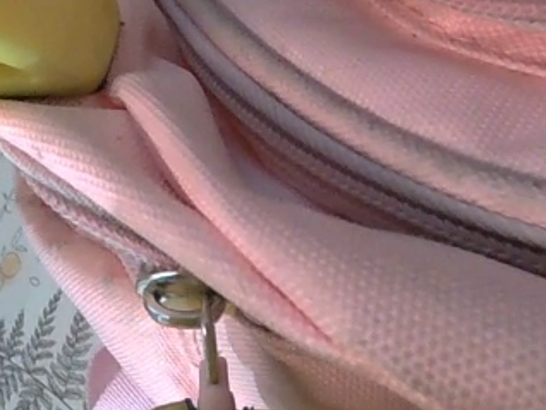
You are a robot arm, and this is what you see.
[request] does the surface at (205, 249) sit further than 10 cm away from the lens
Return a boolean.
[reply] False
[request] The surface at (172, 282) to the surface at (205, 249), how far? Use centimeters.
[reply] Roughly 1.5 cm in a straight line.
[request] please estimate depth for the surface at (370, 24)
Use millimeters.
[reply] Around 108 mm.
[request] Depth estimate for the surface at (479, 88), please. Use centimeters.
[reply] It's about 9.9 cm away.
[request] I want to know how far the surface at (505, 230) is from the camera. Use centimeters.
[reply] Looks like 9.3 cm.
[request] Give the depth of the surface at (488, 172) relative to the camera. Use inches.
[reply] I'd say 3.6 in.
